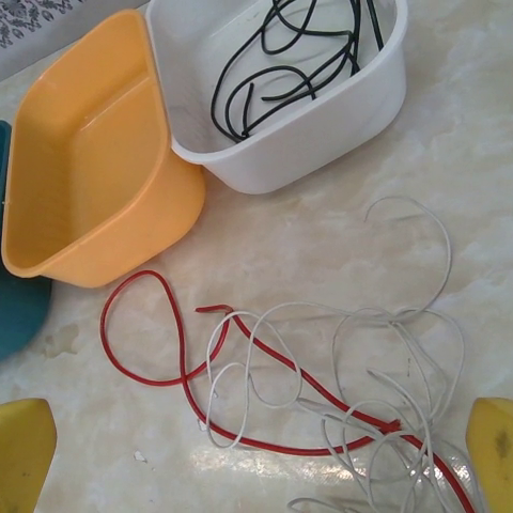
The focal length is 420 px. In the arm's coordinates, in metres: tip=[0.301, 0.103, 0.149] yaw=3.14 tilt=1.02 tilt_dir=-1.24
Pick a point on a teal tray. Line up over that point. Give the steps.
Teal tray: pixel (3, 309)
Where the gripper would land: (394, 452)
Offset right in the picture ~ -0.265 m
Offset up in the picture ~ 0.105 m
Picture right, in the arm's axes = (cos(yaw), sin(yaw)) = (cos(3.14), sin(3.14)) = (-1.000, 0.002)
Picture up, in the arm's axes = (-sin(yaw), cos(yaw)) = (-0.002, -1.000)
Move = offset right * picture right + offset up * picture up = -0.265 * (-1.000, 0.002) + 0.105 * (-0.002, -1.000) = (0.265, -0.106) m
Target = tip + move = (0.301, 0.103) + (0.265, -0.106) = (0.566, -0.003) m
Distance to move = sqrt(0.265**2 + (-0.106)**2) = 0.285 m
Lined up to begin with (within 0.02 m)? 0.285 >= 0.02, so no
